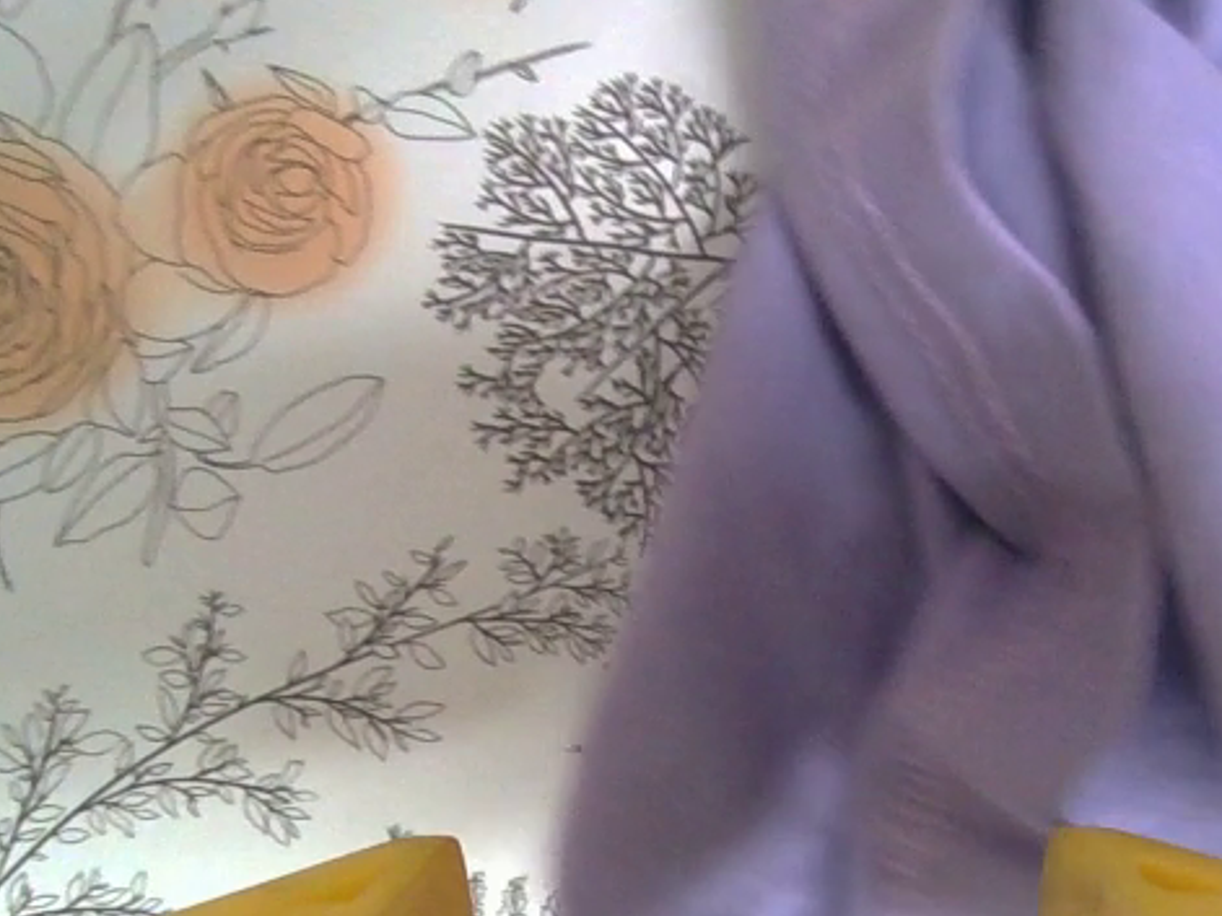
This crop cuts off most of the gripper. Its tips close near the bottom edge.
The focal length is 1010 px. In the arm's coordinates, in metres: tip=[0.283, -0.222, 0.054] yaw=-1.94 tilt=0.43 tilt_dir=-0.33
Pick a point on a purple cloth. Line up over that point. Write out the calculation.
Purple cloth: pixel (1116, 491)
Spot straight below the gripper: (758, 771)
Offset right in the image ≈ 0.042 m
Offset up in the image ≈ 0.035 m
Image right, in the arm's axes = (cos(yaw), sin(yaw)) = (cos(-1.94), sin(-1.94)) = (-0.361, -0.933)
Image up, in the arm's axes = (-sin(yaw), cos(yaw)) = (0.933, -0.361)
Move = offset right × image right + offset up × image up = 0.042 × (-0.361, -0.933) + 0.035 × (0.933, -0.361) = (0.017, -0.052) m
Target = tip + move = (0.283, -0.222) + (0.017, -0.052) = (0.300, -0.274) m
Length of the move = √(0.017² + (-0.052)²) = 0.055 m
Lined up before moving (within 0.02 m)? 0.055 ≥ 0.02, so no
